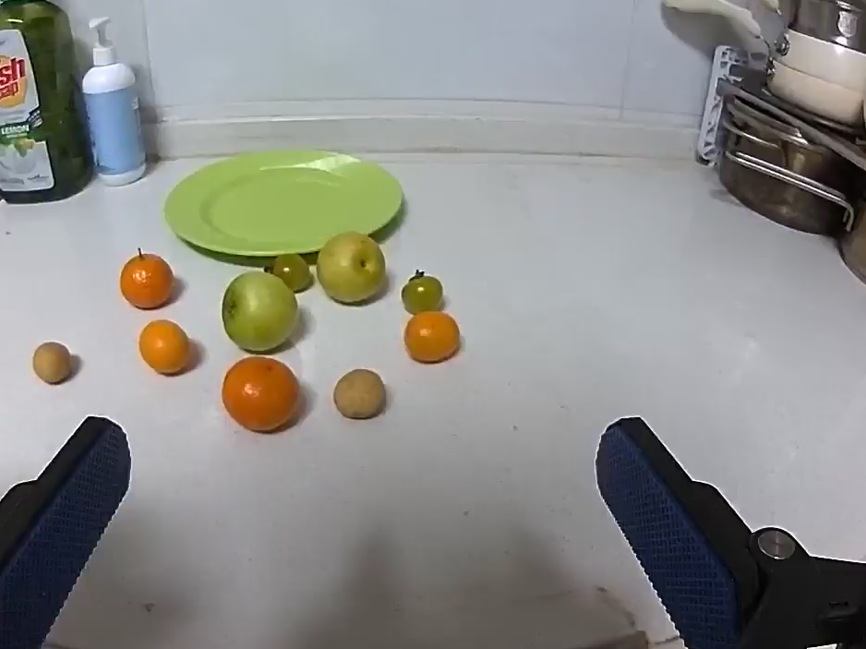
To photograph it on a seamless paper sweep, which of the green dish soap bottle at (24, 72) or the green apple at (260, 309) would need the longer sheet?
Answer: the green dish soap bottle
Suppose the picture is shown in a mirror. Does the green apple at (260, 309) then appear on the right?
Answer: yes
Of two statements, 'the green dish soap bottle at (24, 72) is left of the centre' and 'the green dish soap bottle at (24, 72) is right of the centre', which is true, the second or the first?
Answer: the first
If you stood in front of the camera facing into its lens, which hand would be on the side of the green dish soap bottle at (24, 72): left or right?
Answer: right
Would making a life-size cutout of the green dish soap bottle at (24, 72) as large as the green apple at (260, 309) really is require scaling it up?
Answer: no
